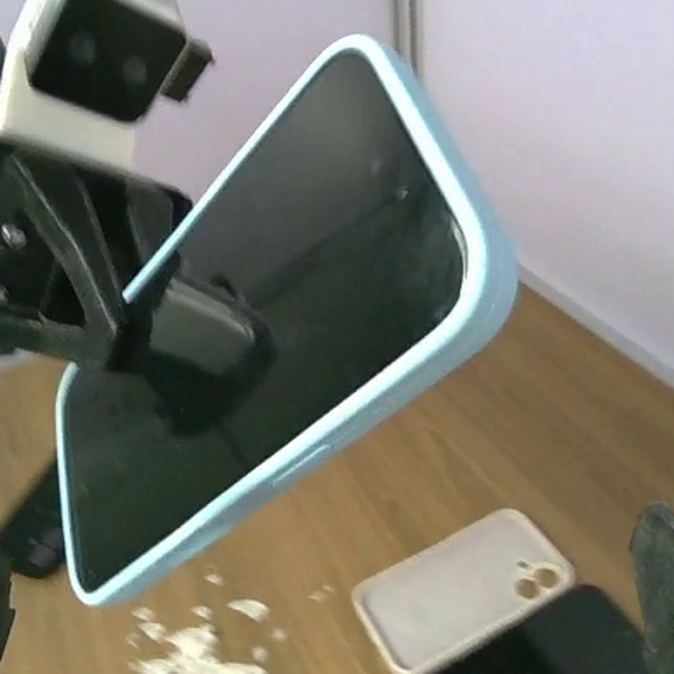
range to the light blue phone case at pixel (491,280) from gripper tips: 4.9 centimeters
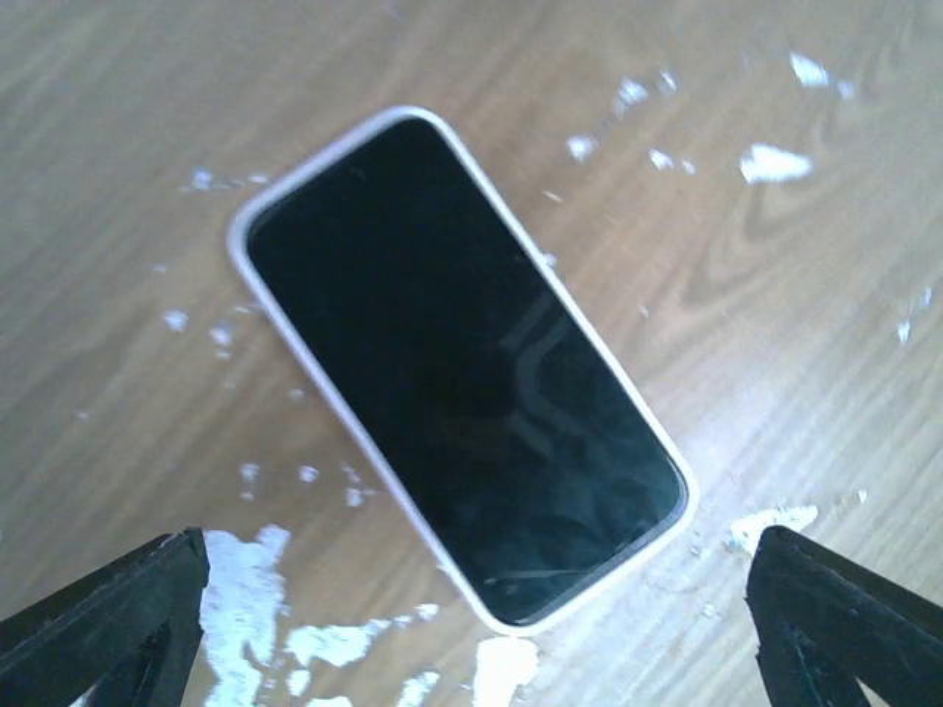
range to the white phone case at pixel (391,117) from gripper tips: 13.8 centimeters
